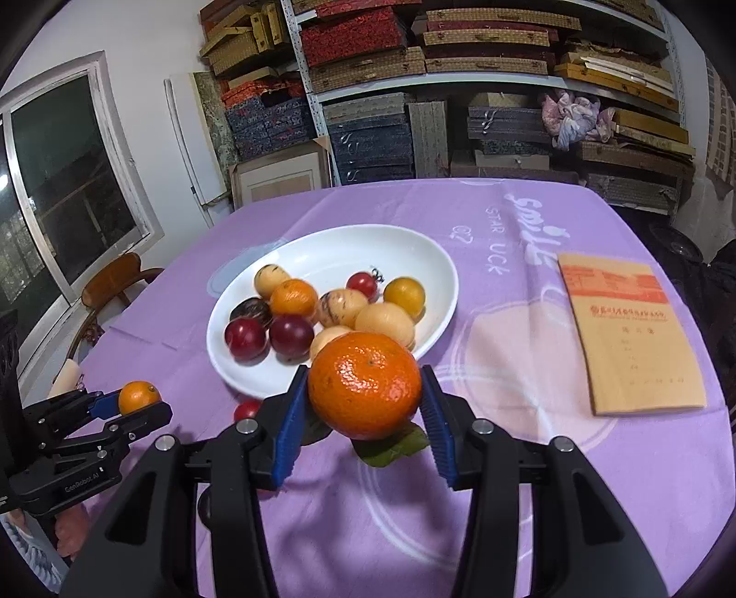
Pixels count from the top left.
[request] Given 3000 millimeters, is point column 233, row 182 nearer the camera than that?
[reply] yes
[request] I want the one farther from the camera, point column 498, row 195 or point column 519, row 244.
[reply] point column 498, row 195
[request] point column 494, row 237 or point column 519, row 115 nearer to camera
[reply] point column 494, row 237
[request] How far from point column 233, row 182 is point column 494, row 237 (millimeters)?
[reply] 1532 millimeters
